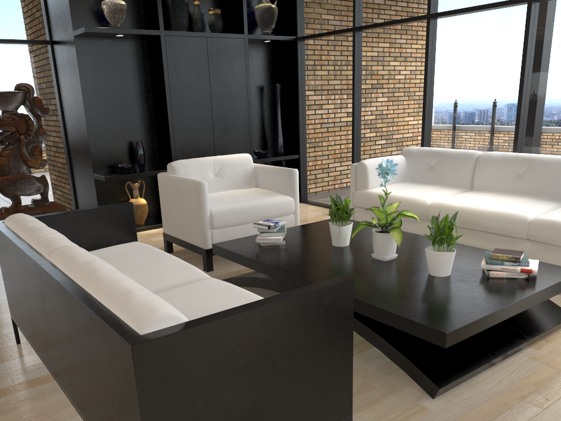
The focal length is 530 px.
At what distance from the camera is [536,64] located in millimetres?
4447

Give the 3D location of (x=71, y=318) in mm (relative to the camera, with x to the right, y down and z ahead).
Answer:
(-734, 380, 1818)

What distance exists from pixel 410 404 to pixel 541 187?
100.0 inches

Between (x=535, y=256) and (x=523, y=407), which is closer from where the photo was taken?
(x=523, y=407)

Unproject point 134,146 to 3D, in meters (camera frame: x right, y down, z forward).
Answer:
(-1.64, -0.71, 5.99)

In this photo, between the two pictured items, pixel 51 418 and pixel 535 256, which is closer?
pixel 51 418

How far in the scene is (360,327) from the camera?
2678 mm

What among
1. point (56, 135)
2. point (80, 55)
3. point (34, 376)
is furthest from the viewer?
point (56, 135)

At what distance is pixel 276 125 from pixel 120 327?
5.86 metres

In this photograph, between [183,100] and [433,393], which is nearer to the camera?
[433,393]

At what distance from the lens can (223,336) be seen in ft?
4.96

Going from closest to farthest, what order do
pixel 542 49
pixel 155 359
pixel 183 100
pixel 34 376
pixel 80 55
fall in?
pixel 155 359
pixel 34 376
pixel 542 49
pixel 80 55
pixel 183 100

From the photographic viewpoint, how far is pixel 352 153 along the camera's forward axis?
6.20m

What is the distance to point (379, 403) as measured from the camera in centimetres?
233

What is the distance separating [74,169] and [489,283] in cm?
505

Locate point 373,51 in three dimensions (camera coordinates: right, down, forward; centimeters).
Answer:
(99, -168, 582)

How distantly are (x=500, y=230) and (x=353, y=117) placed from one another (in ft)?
8.90

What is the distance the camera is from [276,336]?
164cm

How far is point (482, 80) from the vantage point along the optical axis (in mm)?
4846

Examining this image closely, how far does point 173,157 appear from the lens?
19.4ft

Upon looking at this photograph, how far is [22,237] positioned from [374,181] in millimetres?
3179

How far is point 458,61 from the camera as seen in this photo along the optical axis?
5.02 meters

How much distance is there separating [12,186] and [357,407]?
4534 millimetres
